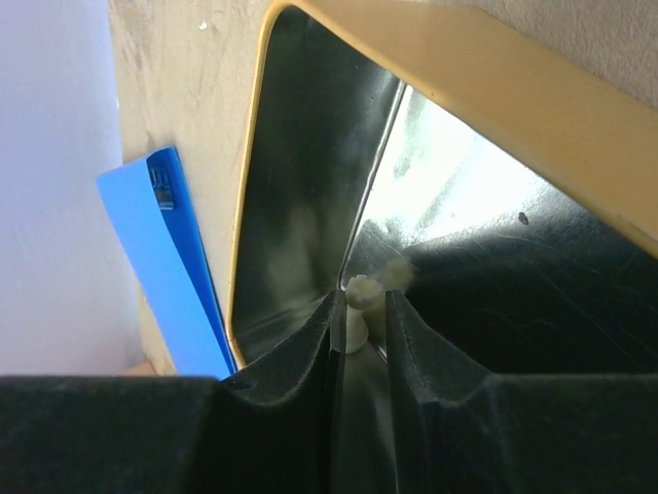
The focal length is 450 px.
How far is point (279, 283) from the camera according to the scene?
15.0 cm

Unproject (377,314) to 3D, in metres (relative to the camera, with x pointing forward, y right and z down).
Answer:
(0.155, 0.017, 0.023)

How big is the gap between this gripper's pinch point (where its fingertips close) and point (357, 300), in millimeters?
9

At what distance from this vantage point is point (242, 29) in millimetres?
187

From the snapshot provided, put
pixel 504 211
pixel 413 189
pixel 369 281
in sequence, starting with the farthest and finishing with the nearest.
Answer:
pixel 369 281
pixel 413 189
pixel 504 211

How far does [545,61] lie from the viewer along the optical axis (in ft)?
0.269

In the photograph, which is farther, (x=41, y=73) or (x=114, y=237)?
(x=114, y=237)

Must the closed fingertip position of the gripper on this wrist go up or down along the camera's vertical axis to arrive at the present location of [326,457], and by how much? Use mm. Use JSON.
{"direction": "down", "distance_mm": 25}

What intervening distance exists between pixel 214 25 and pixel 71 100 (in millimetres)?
234

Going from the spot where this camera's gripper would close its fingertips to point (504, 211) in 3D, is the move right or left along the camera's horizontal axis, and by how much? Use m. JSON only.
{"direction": "right", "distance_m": 0.031}

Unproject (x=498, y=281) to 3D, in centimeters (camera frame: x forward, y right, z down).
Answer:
(11.5, 4.5, 0.9)

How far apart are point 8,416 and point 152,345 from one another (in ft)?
1.795

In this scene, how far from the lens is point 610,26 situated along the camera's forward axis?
0.081 meters

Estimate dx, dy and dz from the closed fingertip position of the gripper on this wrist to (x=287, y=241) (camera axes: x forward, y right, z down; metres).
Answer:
(-0.011, -0.025, -0.019)

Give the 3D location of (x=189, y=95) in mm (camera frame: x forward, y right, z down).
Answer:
(249, -74, -82)

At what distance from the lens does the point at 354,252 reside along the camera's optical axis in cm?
16.2

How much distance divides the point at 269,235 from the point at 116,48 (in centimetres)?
27.0

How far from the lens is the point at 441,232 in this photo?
0.415 feet

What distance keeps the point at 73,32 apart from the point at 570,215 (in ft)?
1.249

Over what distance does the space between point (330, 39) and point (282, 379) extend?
0.069 metres

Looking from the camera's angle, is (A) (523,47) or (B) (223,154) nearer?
(A) (523,47)

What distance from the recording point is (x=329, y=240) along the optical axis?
0.153 metres

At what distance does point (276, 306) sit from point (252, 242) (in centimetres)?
3.6

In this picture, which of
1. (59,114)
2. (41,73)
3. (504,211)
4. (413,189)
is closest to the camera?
(504,211)

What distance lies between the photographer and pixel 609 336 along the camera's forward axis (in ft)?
0.310

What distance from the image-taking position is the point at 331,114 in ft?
0.370
